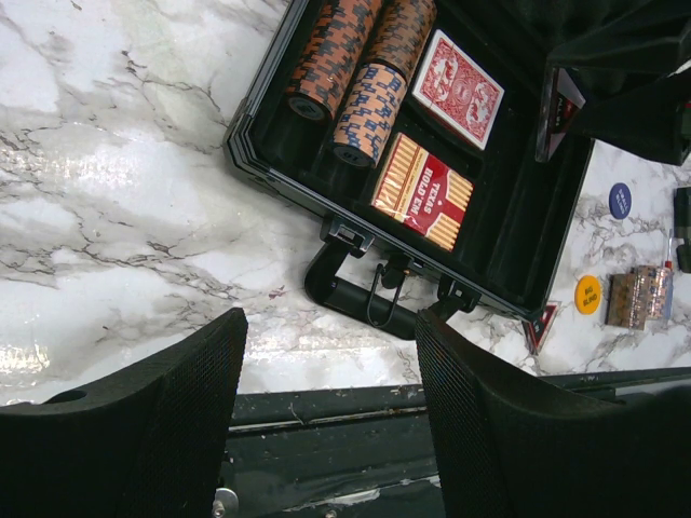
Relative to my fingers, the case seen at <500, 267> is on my right.
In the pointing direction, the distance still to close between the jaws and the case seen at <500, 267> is 18.5 centimeters.
